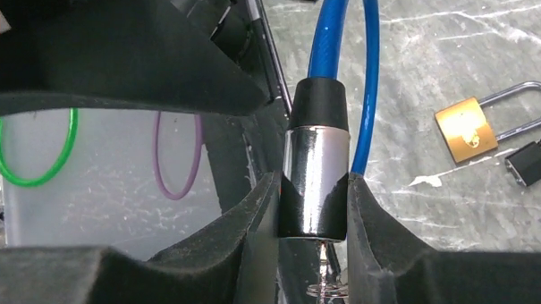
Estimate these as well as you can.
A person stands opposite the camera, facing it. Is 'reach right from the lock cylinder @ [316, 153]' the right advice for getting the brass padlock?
no
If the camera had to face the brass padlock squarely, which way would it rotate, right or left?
right
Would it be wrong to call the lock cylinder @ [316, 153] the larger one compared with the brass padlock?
yes
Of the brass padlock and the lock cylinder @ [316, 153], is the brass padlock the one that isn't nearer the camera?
yes
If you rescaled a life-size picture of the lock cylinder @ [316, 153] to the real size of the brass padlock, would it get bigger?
yes
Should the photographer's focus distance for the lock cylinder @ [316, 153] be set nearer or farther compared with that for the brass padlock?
nearer
